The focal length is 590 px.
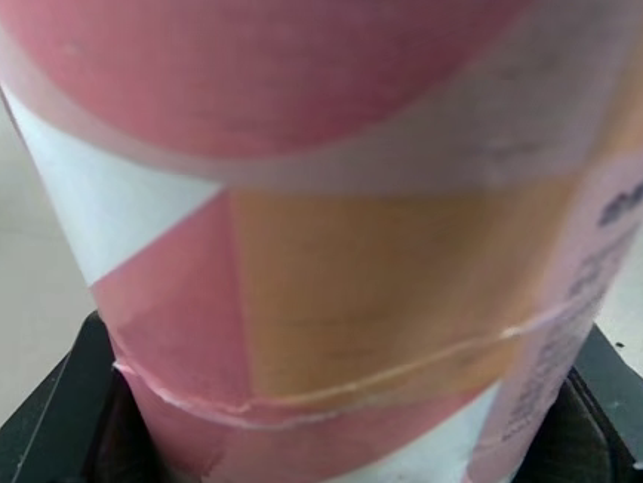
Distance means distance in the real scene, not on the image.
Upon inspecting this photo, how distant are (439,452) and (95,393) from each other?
0.037m

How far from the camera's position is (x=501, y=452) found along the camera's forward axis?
0.063 meters

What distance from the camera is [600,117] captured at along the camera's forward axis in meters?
0.045

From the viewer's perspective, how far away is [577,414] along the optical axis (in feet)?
0.208

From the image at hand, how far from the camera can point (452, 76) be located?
3.9 cm

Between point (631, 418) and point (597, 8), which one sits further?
point (631, 418)

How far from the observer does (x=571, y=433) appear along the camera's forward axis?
64 millimetres

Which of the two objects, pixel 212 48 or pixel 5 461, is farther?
pixel 5 461

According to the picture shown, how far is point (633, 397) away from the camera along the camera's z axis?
0.209 ft

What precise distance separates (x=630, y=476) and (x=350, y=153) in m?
0.044

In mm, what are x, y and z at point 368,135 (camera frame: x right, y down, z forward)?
(3, -7, 41)

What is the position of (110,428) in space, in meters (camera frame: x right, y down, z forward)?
(-0.022, 0.020, 0.060)

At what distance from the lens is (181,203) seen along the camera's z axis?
0.047 m

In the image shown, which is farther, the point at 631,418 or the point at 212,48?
the point at 631,418

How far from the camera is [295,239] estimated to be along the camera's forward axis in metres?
0.046

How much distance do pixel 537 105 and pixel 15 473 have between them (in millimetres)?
59

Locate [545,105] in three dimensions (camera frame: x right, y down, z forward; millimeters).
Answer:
(16, -10, 42)

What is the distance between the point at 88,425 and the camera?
2.34 inches
